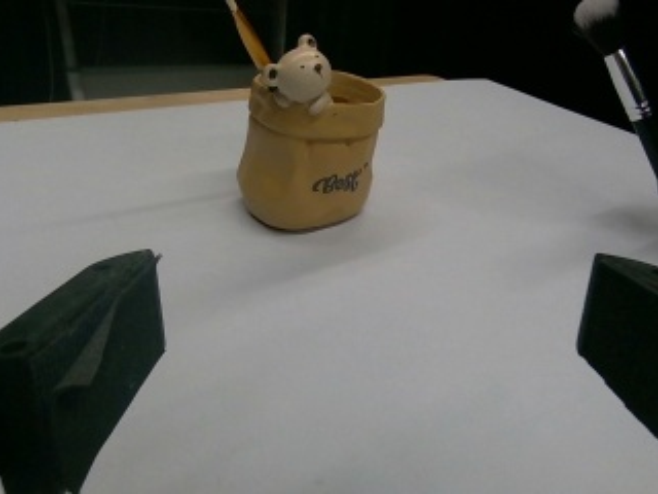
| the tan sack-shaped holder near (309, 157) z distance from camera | 24 cm |
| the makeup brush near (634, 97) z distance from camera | 28 cm |
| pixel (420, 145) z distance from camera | 41 cm |
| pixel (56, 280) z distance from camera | 21 cm |
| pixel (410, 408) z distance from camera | 18 cm |
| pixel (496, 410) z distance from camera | 18 cm |
